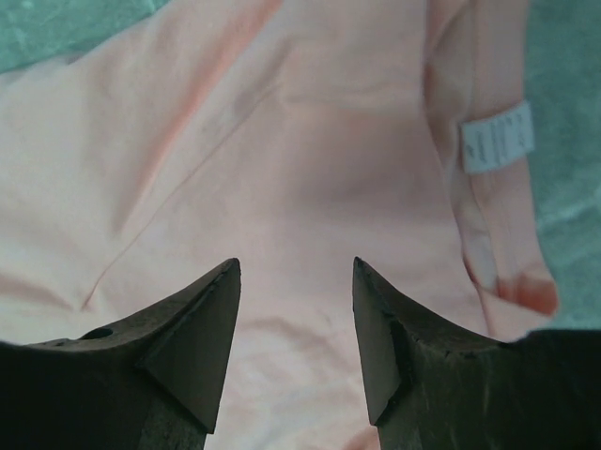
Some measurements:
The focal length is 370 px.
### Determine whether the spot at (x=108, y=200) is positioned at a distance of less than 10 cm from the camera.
nope

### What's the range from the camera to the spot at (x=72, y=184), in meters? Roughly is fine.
approximately 0.19 m

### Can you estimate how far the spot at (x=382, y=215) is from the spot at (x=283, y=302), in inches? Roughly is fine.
approximately 3 in

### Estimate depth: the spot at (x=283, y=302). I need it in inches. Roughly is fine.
approximately 8 in

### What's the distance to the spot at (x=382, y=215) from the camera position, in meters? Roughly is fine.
approximately 0.20 m

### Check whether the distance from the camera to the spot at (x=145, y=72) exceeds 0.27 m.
nope

